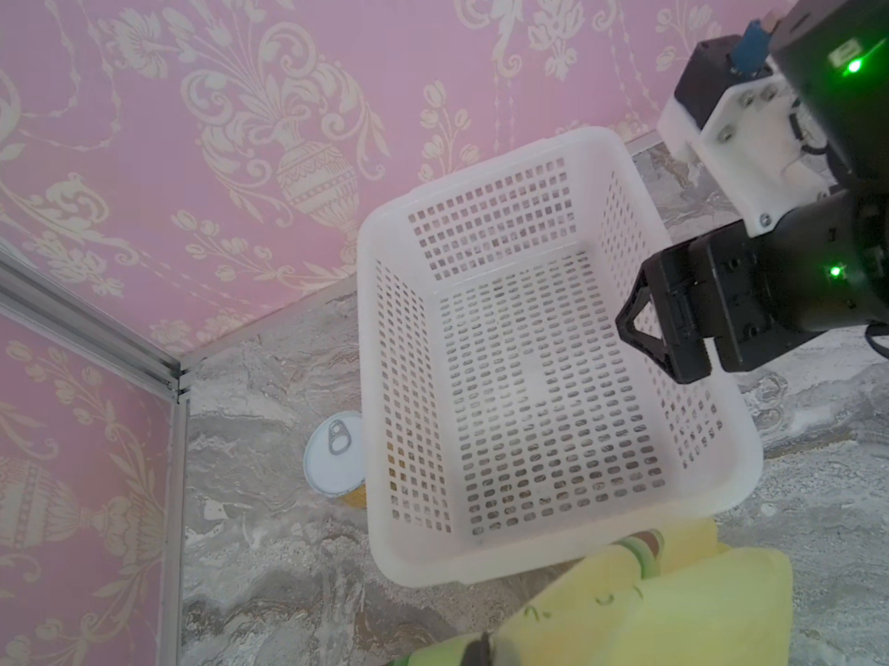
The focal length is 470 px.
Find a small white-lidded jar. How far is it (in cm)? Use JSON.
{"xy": [336, 455], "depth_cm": 42.1}
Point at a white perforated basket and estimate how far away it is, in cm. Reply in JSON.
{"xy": [556, 147], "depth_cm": 45.2}
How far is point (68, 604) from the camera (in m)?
0.44
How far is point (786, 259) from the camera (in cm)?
21.5
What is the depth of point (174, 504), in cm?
54.3
